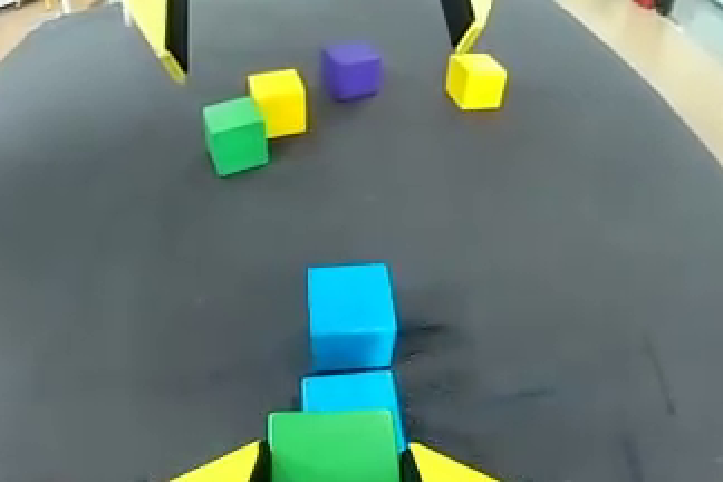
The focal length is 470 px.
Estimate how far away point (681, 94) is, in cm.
202.2
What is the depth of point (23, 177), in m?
0.257
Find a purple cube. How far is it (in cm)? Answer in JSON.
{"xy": [351, 61], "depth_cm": 28.7}
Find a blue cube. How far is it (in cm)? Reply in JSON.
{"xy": [351, 295], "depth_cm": 17.1}
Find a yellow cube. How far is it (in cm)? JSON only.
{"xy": [277, 92], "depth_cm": 25.9}
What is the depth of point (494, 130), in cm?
29.2
